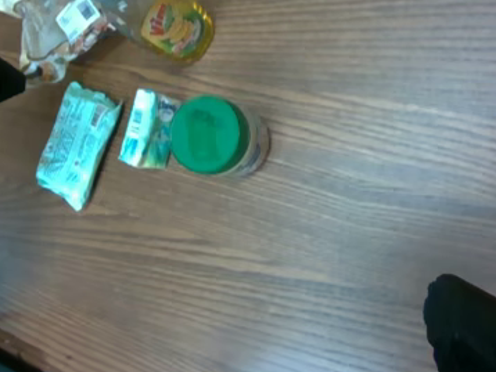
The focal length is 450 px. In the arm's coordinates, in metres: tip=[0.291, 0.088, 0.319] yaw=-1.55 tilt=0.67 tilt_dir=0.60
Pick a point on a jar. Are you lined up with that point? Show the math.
Jar: at (220, 144)
Spot straight below the gripper: (360, 212)
Gap right in the image ≈ -0.099 m
Gap up in the image ≈ 0.055 m
Image right, in the arm's axes = (cos(yaw), sin(yaw)) = (cos(-1.55), sin(-1.55)) = (0.021, -1.000)
Image up, in the arm's axes = (-sin(yaw), cos(yaw)) = (1.000, 0.021)
Move = gap right × image right + gap up × image up = -0.099 × (0.021, -1.000) + 0.055 × (1.000, 0.021) = (0.053, 0.100) m
Goal = tip + move = (0.291, 0.088) + (0.053, 0.100) = (0.344, 0.188) m
Distance to move = √(0.053² + 0.100²) = 0.113 m
Lined up (within 0.02 m)? 0.113 ≥ 0.02, so no
